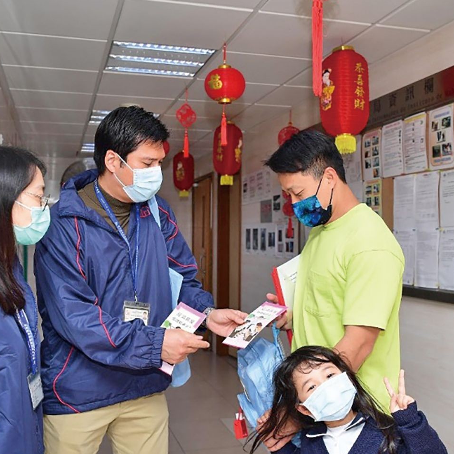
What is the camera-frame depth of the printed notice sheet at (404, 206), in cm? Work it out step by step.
Opposite edges: (405, 175), (404, 230)
True size across the line of sight ≈ 32.8 cm
Size in the image = √((405 − 404)² + (230 − 175)²) = 55 px
Focal length ≈ 550 px
Distance = focal length × true size / size in the image = 550 × 32.8 / 55 = 328.0 cm
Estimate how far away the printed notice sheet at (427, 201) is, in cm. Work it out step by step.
Opposite edges: (427, 172), (426, 231)
True size across the line of sight ≈ 32.5 cm
Size in the image = √((427 − 426)² + (231 − 172)²) = 59 px
Distance = focal length × true size / size in the image = 550 × 32.5 / 59 = 303.0 cm
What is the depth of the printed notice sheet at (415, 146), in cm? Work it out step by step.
Opposite edges: (414, 114), (416, 173)
True size across the line of sight ≈ 33.3 cm
Size in the image = √((416 − 414)² + (173 − 114)²) = 59 px
Distance = focal length × true size / size in the image = 550 × 33.3 / 59 = 310.4 cm
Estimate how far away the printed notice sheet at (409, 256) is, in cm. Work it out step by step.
Opposite edges: (404, 230), (404, 285)
True size across the line of sight ≈ 31.8 cm
Size in the image = 285 − 230 = 55 px
Distance = focal length × true size / size in the image = 550 × 31.8 / 55 = 318.0 cm
